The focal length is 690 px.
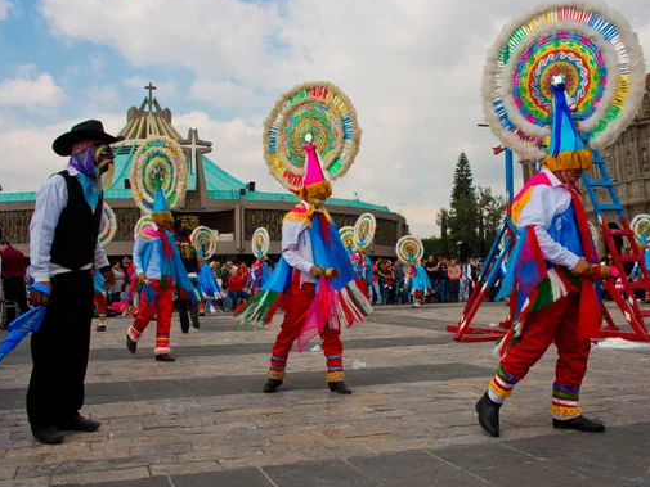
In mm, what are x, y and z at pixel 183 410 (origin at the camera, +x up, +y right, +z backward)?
(-1252, -1059, -5186)

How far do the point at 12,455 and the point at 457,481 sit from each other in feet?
8.31

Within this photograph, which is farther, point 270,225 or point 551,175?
point 270,225

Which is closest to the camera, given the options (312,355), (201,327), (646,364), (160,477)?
(160,477)

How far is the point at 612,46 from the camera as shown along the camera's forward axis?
7426 mm

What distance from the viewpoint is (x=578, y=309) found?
438 centimetres

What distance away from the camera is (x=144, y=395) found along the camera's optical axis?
231 inches

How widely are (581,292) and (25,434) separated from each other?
3709 millimetres

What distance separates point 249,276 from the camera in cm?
2479

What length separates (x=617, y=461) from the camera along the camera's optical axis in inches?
141

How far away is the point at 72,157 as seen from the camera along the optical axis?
4792 millimetres

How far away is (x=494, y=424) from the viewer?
418 centimetres

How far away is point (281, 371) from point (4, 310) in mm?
10873

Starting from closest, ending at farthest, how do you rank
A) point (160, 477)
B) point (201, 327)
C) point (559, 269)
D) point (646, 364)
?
point (160, 477)
point (559, 269)
point (646, 364)
point (201, 327)

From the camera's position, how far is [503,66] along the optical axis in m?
7.55

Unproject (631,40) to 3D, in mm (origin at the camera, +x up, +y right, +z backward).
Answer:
(2208, 3326, -7390)

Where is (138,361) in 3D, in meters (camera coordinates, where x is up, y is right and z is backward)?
(-1.42, -2.23, -8.30)

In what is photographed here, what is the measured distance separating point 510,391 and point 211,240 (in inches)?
764

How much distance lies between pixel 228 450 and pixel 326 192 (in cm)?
294

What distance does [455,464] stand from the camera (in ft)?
11.8

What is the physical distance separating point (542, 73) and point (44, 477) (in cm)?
624

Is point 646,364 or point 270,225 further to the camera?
point 270,225

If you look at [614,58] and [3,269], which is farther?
[3,269]
